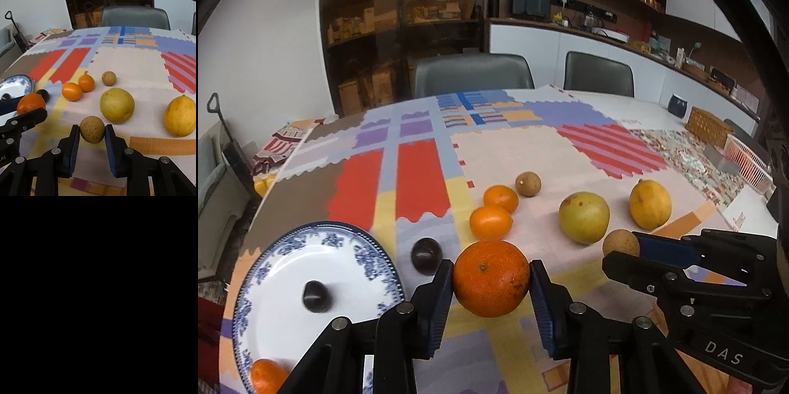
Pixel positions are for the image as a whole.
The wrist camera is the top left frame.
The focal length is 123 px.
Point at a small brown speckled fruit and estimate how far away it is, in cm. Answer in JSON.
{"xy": [92, 131], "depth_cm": 11.0}
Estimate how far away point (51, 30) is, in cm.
147.5
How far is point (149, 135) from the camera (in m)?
0.155
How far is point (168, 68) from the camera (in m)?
0.250
